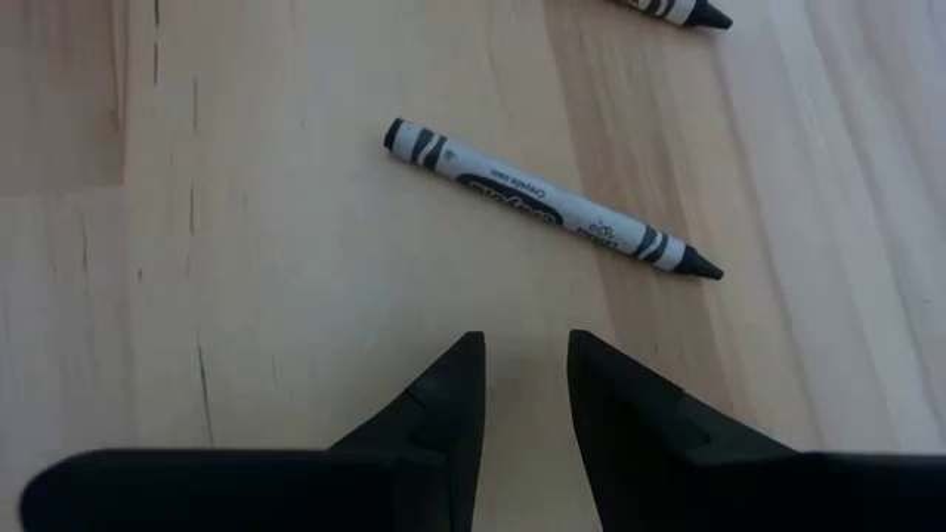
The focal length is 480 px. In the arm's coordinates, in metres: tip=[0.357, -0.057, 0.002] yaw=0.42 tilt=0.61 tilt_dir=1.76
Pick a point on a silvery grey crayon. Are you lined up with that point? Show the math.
Silvery grey crayon: at (424, 148)
Where the gripper would land if lowered vertically: (520, 350)
Gap right in the picture: about -0.024 m
Gap up in the picture: about 0.047 m
Picture right, in the arm's axes = (cos(yaw), sin(yaw)) = (cos(0.42), sin(0.42)) = (0.913, 0.408)
Picture up, in the arm's axes = (-sin(yaw), cos(yaw)) = (-0.408, 0.913)
Move = gap right * picture right + gap up * picture up = -0.024 * (0.913, 0.408) + 0.047 * (-0.408, 0.913) = (-0.041, 0.033) m
New position = tip + move = (0.357, -0.057) + (-0.041, 0.033) = (0.316, -0.024) m
Distance to move = sqrt((-0.041)^2 + 0.033^2) = 0.053 m
Lined up (within 0.02 m)? 0.053 >= 0.02, so no
